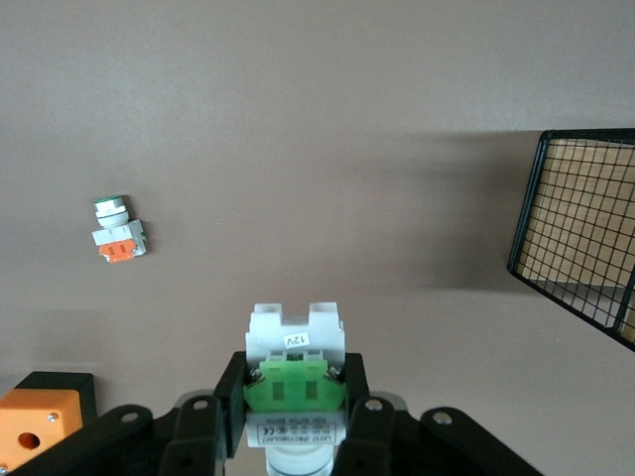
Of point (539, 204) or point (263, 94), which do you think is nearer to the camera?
point (263, 94)

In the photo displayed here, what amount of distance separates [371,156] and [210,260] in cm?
20.3

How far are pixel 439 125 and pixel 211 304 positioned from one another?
1.014 ft

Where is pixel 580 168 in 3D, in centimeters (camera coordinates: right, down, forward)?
(25.6, -7.3, 37.5)

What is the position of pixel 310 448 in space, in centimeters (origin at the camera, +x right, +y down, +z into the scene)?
(-0.4, 8.0, 14.9)

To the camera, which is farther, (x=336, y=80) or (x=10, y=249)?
(x=10, y=249)

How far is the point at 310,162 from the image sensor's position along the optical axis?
1.286 feet

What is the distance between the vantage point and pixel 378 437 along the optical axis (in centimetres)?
9.7

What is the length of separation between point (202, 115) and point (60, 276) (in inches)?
9.21

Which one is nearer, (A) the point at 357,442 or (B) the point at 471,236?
(A) the point at 357,442

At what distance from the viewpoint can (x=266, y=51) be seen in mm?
362

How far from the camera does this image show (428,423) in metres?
0.107

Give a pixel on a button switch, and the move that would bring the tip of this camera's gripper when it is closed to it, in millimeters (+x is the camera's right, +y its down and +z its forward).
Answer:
(296, 382), offset (1, -11, -23)

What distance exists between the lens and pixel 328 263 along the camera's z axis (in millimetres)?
423

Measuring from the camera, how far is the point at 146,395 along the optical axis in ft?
1.499

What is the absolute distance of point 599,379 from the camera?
0.484 m

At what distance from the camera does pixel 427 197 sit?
40.8cm

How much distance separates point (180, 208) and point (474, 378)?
40.0 cm
